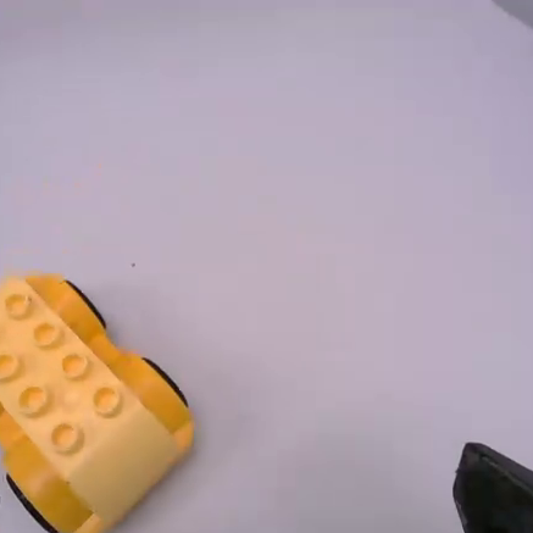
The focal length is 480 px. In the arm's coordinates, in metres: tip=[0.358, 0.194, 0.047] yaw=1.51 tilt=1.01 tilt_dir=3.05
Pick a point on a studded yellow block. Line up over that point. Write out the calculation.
Studded yellow block: at (89, 423)
Going straight down, the gripper lands at: (215, 525)
Offset right in the image ≈ -0.040 m
Offset up in the image ≈ 0.025 m
Image right, in the arm's axes = (cos(yaw), sin(yaw)) = (cos(1.51), sin(1.51)) = (0.061, 0.998)
Image up, in the arm's axes = (-sin(yaw), cos(yaw)) = (-0.998, 0.061)
Move = offset right * image right + offset up * image up = -0.040 * (0.061, 0.998) + 0.025 * (-0.998, 0.061) = (-0.027, -0.038) m
Goal = tip + move = (0.358, 0.194) + (-0.027, -0.038) = (0.331, 0.156) m
Length of the move = sqrt((-0.027)^2 + (-0.038)^2) = 0.047 m
Lined up before the move (within 0.02 m)? 0.047 >= 0.02, so no
